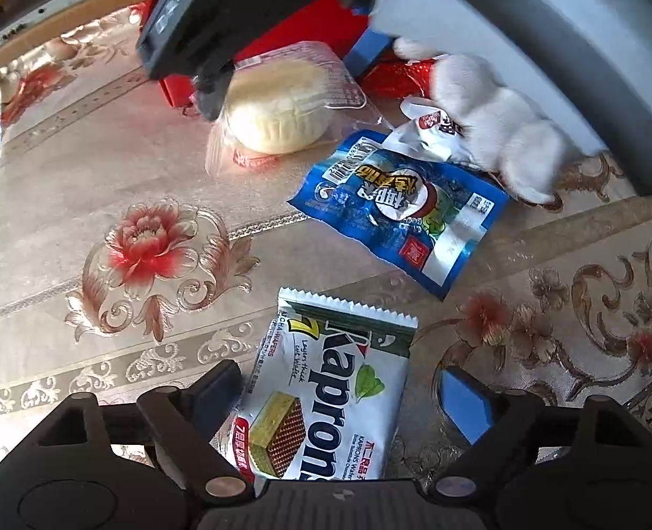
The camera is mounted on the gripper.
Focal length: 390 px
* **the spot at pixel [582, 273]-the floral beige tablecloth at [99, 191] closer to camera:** the spot at pixel [582, 273]
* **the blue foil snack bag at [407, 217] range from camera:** 17.6 centimetres
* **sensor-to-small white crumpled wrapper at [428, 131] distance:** 20.1 centimetres
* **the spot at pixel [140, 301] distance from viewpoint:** 17.4 centimetres
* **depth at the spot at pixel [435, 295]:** 17.1 centimetres
